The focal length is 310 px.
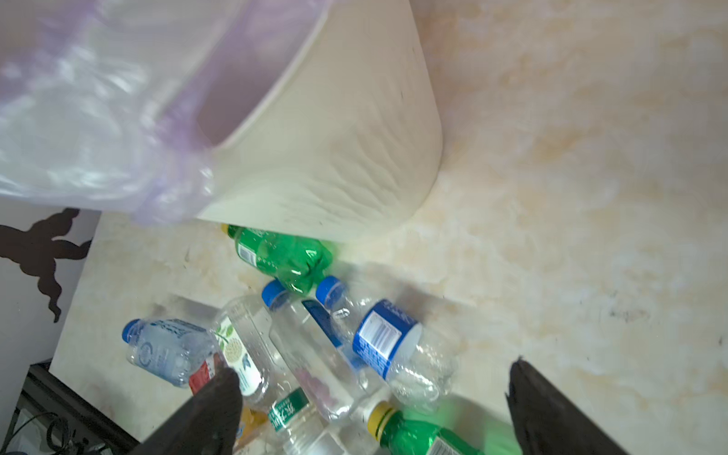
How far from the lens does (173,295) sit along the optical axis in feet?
1.618

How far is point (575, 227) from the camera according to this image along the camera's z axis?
10.80 inches

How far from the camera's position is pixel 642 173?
0.848ft

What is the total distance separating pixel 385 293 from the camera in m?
0.344

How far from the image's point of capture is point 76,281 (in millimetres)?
671

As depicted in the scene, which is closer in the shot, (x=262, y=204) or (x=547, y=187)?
(x=262, y=204)

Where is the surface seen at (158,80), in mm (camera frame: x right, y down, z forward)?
(-60, -41, 89)

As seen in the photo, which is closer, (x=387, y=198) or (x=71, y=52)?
(x=71, y=52)

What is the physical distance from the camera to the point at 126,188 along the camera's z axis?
0.112 m

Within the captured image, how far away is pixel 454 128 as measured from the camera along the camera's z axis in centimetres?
34.0

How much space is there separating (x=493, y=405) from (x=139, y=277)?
0.561 meters

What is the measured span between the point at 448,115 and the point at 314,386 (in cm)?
30.2

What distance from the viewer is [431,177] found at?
324 millimetres

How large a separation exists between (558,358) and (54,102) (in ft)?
1.116

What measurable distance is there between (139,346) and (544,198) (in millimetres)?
510

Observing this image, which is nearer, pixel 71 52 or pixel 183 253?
pixel 71 52

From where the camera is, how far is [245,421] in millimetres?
341

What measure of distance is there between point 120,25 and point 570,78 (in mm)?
362

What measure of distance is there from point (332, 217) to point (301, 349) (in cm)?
14.7

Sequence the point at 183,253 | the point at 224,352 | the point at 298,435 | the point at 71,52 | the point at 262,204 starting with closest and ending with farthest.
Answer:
1. the point at 71,52
2. the point at 262,204
3. the point at 298,435
4. the point at 224,352
5. the point at 183,253

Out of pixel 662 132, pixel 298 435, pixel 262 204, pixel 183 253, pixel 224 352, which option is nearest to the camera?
pixel 262 204

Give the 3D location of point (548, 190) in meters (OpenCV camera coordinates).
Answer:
(0.179, -0.034, 0.288)

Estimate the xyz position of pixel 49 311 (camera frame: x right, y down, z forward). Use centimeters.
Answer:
(-62.4, 15.4, 64.3)
